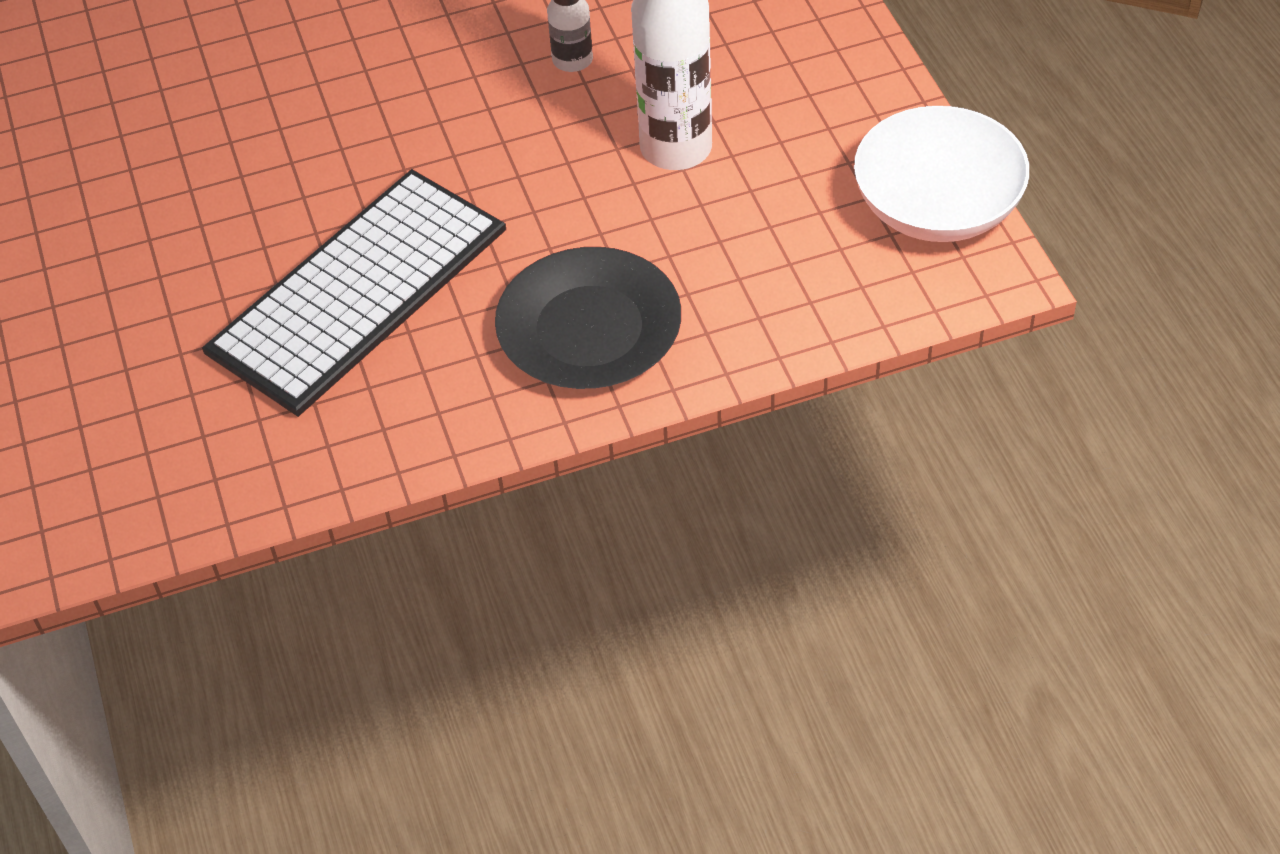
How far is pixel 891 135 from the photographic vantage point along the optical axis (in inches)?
82.54

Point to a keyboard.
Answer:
(353, 291)

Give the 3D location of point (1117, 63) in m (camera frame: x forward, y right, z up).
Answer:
(3.235, 0.751, 0.572)

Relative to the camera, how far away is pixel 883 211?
79.06 inches

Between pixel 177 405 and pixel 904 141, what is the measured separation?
775 mm

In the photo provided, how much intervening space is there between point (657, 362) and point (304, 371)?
0.338m

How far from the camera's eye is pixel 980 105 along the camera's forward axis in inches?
125.66

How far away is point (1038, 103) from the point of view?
3.189 m

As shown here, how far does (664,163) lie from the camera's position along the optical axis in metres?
2.127

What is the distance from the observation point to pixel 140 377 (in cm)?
199.4

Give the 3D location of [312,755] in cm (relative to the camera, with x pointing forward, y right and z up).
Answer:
(254.9, -40.6, -40.7)

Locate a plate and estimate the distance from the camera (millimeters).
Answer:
(588, 317), 2009 millimeters

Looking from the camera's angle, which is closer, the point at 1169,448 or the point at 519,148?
the point at 519,148

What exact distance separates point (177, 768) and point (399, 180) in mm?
862

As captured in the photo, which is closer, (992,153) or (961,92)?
(992,153)

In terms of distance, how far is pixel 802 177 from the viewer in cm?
211.7

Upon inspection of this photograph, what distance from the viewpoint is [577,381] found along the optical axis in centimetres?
194.6

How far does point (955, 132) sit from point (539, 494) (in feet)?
2.965

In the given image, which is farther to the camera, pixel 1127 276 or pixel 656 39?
pixel 1127 276
